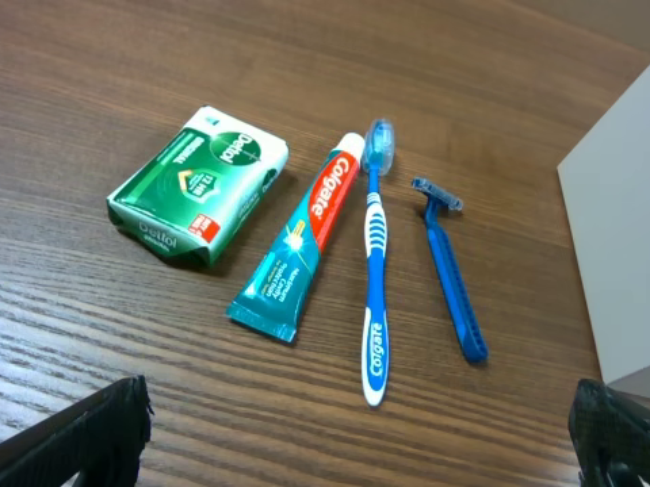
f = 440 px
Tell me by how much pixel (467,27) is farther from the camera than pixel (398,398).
That's about 9.4 in.
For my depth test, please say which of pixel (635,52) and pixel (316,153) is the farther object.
That would be pixel (635,52).
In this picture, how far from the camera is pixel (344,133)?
It's 12.4 in away.
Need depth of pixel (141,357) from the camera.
I'd estimate 7.9 in.
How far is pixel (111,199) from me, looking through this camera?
Maybe 8.5 in.
